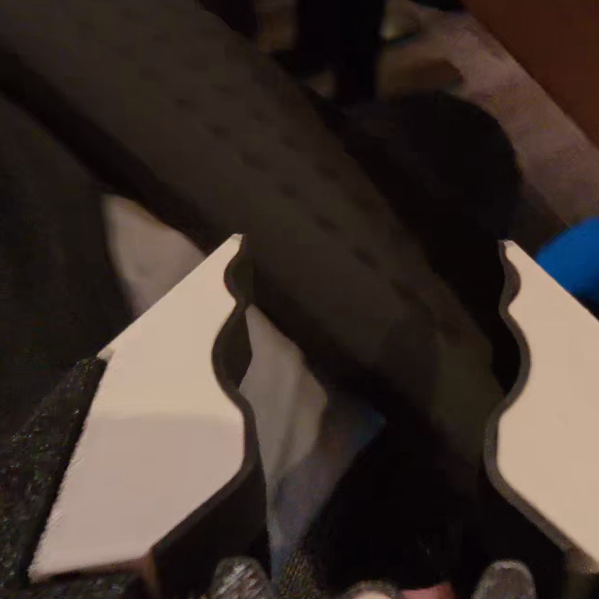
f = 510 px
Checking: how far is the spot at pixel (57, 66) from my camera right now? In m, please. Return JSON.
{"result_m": 0.203}
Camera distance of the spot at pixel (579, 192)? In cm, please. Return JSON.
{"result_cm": 103.9}
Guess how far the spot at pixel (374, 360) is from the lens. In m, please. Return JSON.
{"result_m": 0.156}
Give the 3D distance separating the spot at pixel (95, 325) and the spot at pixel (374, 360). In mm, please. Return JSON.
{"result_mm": 83}
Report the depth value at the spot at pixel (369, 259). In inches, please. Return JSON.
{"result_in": 6.8}
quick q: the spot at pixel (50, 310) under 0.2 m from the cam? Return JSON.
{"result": true}
